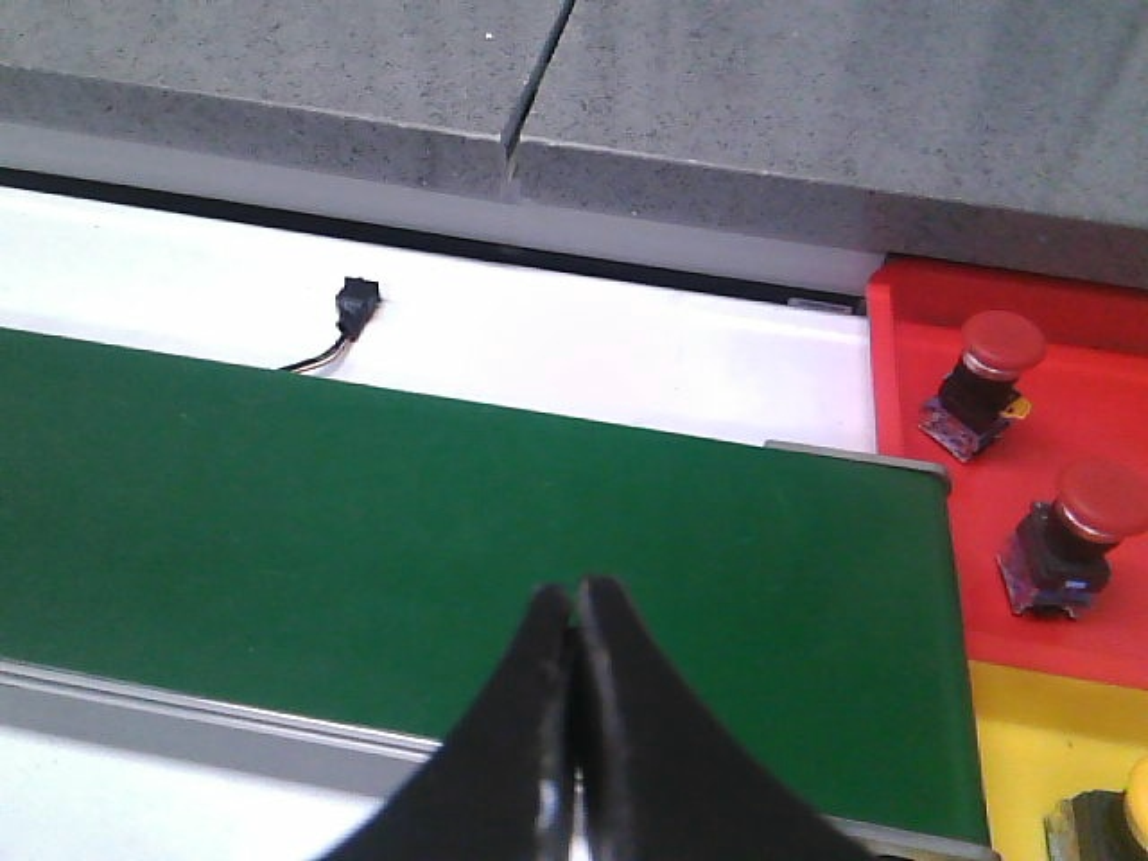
If arms enter from the left and right edges of the photo and the nearer arm always does the grasp, should the right arm take the yellow tray located at 1062,736?
Answer:
Yes
To push the red tray located at 1086,390 off the farther of the photo's left and right edges, which side of it do I poke, right or left?
Answer:
Right
Which image direction, right or left, takes a centred tool toward the yellow tray located at 1062,736?
Answer:
Right
If this photo were flipped top to bottom, which half would the part of the red tray located at 1086,390 appear in, left or right?
Answer:
Right
